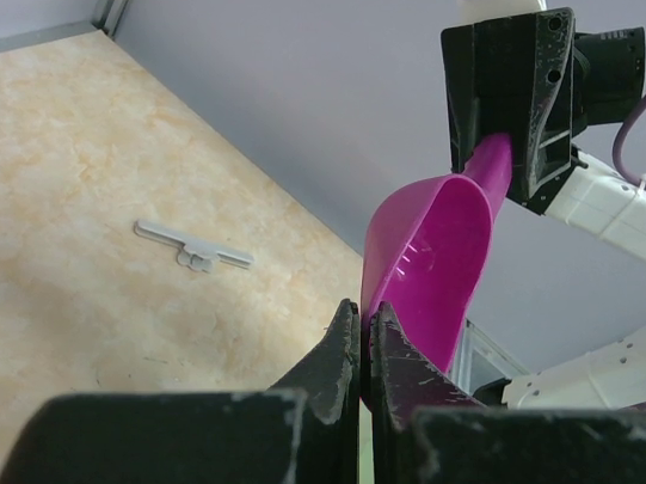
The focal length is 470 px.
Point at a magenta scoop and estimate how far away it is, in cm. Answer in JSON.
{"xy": [429, 233], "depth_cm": 21.2}
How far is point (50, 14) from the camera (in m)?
0.629
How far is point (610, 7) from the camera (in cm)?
57.9
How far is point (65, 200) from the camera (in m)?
0.499
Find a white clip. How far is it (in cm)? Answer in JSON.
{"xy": [198, 255], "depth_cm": 56.1}
